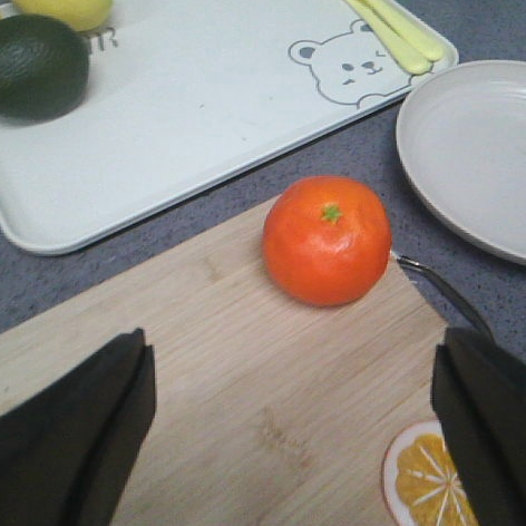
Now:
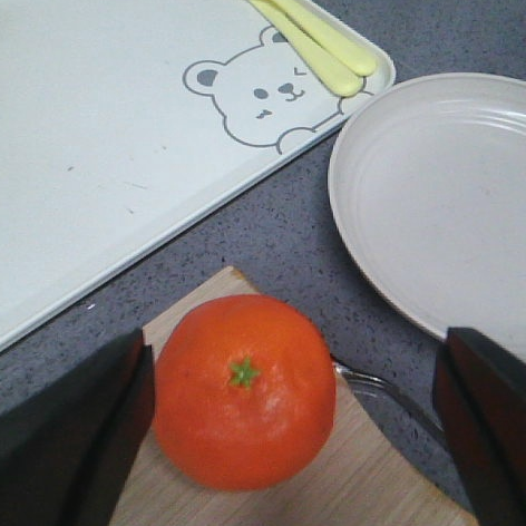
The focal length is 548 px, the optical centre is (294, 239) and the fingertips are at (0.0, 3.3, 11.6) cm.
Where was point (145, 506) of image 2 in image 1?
[252, 311]
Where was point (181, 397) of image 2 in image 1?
[288, 224]
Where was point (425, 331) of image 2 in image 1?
[463, 236]
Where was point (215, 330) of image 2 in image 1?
[314, 189]
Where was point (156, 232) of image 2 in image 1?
[261, 152]
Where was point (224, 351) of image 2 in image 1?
[319, 200]
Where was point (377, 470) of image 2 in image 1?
[413, 315]
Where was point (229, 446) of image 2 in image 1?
[318, 255]
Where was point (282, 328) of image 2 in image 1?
[358, 191]
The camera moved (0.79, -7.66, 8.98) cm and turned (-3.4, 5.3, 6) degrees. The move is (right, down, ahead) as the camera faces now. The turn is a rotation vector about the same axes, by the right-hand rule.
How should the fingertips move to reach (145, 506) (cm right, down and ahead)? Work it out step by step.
Match in image 1: (252, 311)
Lens distortion: small
Corrected for the turn = (252, 311) rotated by (3.4, -5.3, -6) degrees = (207, 285)
Disparity in y = 285 − 506 = -221 px
Pixels from centre = 285 − 239 = 46 px
Depth = (focal length × move down − pixels from centre × move ahead) / disparity = (548 × (-7.66) − 46 × 8.98) / (-221) = (-4197.68 − 413.08) / (-221) = -4610.76 / (-221) = 20.9 cm
Right of the camera = (x − centre x) × depth / focal length = (145 − 294) × 20.9 / 548 = -5.7 cm
Down from the camera = (y − centre y) × depth / focal length = (506 − 239) × 20.9 / 548 = 10.2 cm
Offset = (right, down, depth) − fingertips = (-5.7, 10.2, 20.9) − (0.0, 3.3, 11.6) = (-5.7, 6.9, 9.3) cm
Would the fingertips close on that exact spot? no
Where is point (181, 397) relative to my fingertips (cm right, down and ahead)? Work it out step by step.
Match in image 1: (288, 224)
Lens distortion: small
Corrected for the turn = (288, 224) rotated by (3.4, -5.3, -6) degrees = (234, 195)
Disparity in y = 195 − 397 = -202 px
Pixels from centre = 195 − 239 = -44 px
Depth = (focal length × move down − pixels from centre × move ahead) / disparity = (548 × (-7.66) − (-44) × 8.98) / (-202) = (-4197.68 − (-395.12)) / (-202) = -3802.56 / (-202) = 18.8 cm
Right of the camera = (x − centre x) × depth / focal length = (181 − 294) × 18.8 / 548 = -3.9 cm
Down from the camera = (y − centre y) × depth / focal length = (397 − 239) × 18.8 / 548 = 5.4 cm
Offset = (right, down, depth) − fingertips = (-3.9, 5.4, 18.8) − (0.0, 3.3, 11.6) = (-3.9, 2.1, 7.2) cm
Would the fingertips close on that exact spot? no
